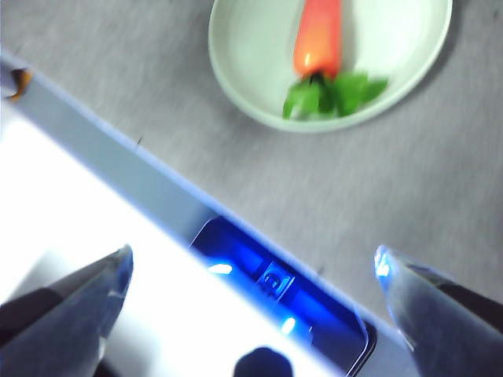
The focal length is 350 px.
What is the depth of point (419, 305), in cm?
10.6
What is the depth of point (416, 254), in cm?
27.1
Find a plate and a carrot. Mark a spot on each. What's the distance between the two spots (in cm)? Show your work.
Plate: pixel (394, 38), depth ~ 29.7 cm
Carrot: pixel (318, 54), depth ~ 27.5 cm
Gap in the image plane ~ 7.0 cm
Depth gap = 29.7 - 27.5 = 2.2 cm
Straight-line distance = sqrt(gap in the image plane**2 + depth gap**2) = sqrt(7.0**2 + 2.2**2) = 7.3 cm
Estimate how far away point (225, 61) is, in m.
0.34
